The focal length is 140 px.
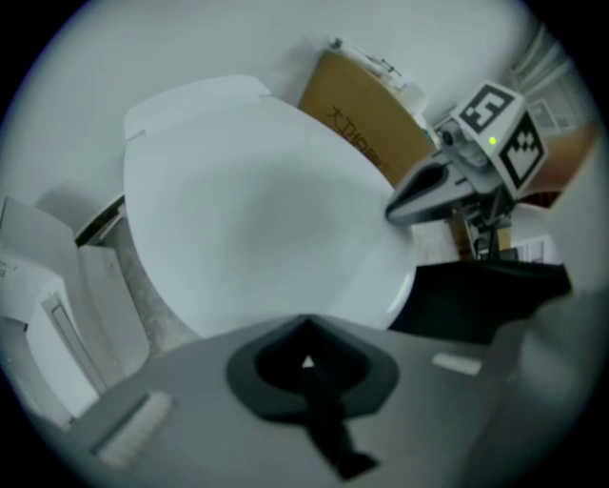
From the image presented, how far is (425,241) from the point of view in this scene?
1392 millimetres

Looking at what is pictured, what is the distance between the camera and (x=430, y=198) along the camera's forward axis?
11.6 cm

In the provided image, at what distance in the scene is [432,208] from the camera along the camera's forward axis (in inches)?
4.46

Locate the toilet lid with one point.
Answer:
(257, 219)

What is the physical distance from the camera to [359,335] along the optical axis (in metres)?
0.071

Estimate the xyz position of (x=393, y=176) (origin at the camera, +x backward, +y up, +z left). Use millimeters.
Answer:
(-482, 274, -347)

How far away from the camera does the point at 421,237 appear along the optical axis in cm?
135.1

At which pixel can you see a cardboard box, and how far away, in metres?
(367, 119), 0.418 metres

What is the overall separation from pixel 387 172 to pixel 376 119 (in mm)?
212

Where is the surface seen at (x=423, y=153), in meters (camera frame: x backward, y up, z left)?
(-0.353, 0.313, -0.401)

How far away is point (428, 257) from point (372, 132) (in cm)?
160.6

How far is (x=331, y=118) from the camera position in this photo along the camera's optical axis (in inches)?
20.49

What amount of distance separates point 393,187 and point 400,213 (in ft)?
1.585

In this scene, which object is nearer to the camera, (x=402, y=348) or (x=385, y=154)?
(x=402, y=348)

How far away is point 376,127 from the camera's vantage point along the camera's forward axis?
0.416 m

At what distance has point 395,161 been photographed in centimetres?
44.3

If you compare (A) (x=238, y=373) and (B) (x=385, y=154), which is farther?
(B) (x=385, y=154)

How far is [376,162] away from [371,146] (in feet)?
0.224
